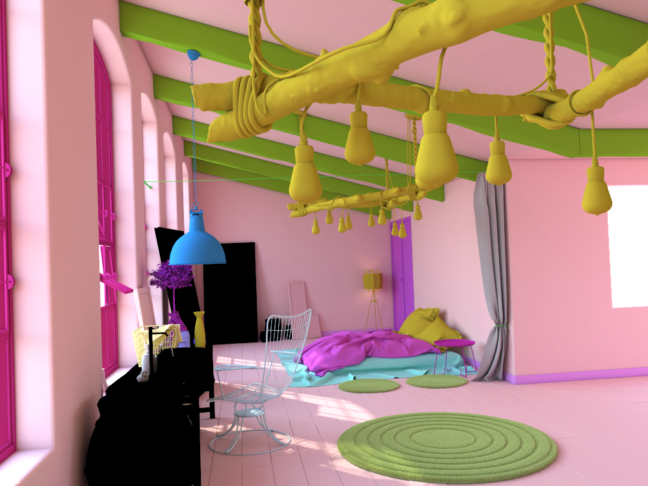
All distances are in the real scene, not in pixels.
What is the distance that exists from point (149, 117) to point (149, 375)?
4.01 metres

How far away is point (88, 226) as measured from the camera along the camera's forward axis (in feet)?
12.9

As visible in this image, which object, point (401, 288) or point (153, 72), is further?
point (401, 288)

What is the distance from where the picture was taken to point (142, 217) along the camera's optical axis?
6.15 metres

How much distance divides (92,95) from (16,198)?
1341mm

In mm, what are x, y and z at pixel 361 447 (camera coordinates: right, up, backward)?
(326, -1769, -4965)

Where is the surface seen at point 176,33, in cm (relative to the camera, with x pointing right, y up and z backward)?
(-136, 193, -535)

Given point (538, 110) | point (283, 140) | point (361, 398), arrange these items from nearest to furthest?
point (538, 110) → point (361, 398) → point (283, 140)

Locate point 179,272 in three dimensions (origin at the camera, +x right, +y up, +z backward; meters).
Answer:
(-1.52, -0.31, -6.06)

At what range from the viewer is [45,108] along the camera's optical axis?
319 centimetres

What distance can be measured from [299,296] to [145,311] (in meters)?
7.41

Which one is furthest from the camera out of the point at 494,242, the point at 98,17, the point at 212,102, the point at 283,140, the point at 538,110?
the point at 283,140

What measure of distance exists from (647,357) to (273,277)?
25.2ft

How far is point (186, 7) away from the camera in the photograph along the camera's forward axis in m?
5.12

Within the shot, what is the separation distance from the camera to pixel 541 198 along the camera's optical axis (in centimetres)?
760

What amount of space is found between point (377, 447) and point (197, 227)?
8.31ft

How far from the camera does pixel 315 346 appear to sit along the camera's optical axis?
9.51m

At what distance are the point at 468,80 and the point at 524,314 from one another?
11.5ft

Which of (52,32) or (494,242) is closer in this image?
(52,32)

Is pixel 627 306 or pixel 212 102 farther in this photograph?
pixel 627 306

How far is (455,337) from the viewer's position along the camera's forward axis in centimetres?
899

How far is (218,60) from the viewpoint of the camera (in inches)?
217

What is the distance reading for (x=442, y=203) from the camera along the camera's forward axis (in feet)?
32.6
